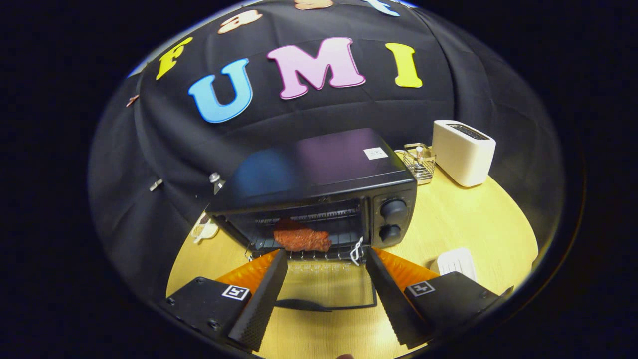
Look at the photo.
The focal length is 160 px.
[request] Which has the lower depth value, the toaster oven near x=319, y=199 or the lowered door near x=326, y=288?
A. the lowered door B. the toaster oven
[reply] B
